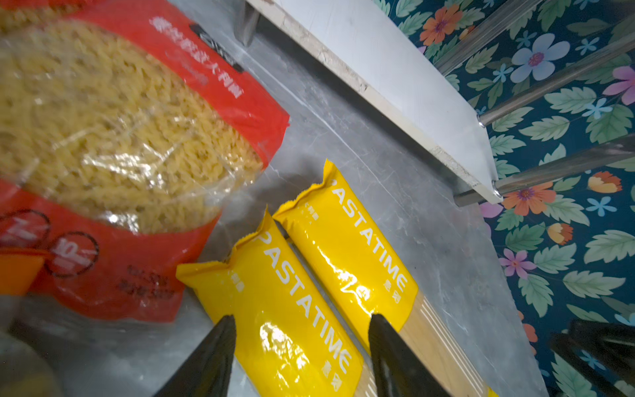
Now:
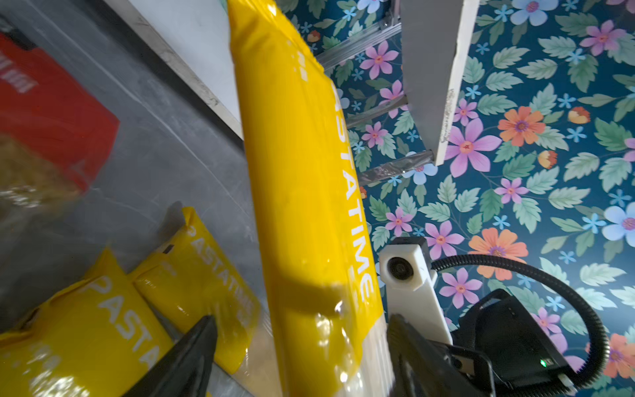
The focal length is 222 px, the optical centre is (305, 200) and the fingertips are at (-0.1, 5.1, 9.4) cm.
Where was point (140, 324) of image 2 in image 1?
[294, 274]
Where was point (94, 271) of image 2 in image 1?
[260, 227]
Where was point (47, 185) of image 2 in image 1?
[246, 158]
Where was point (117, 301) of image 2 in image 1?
[276, 252]
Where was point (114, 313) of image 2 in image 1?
[274, 260]
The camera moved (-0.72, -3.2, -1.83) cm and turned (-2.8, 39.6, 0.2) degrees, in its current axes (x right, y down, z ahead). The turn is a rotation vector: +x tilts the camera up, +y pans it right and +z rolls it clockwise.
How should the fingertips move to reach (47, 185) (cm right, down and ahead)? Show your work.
In image 1: (246, 158)
Lens distortion: small
Corrected for the turn = (246, 158) rotated by (2.8, -39.6, -0.2) degrees = (-10, 115)
Shift in y = 115 − 185 = -70 px
Pixels from centre = 115 − 200 = -85 px
Depth = (focal length × move down − pixels from centre × move ahead) / shift = (222 × (-3.2) − (-85) × (-1.83)) / (-70) = (-710.4 − 155.55) / (-70) = -865.95 / (-70) = 12.4 cm
Right of the camera = (x − centre x) × depth / focal length = (47 − 305) × 12.4 / 222 = -14.4 cm
Down from the camera = (y − centre y) × depth / focal length = (185 − 200) × 12.4 / 222 = -0.8 cm
Offset = (right, down, depth) − fingertips = (-14.4, -0.8, 12.4) − (-0.1, 5.1, 9.4) = (-14.3, -5.9, 3.0) cm
If I closed now, would that point be between the fingertips? no
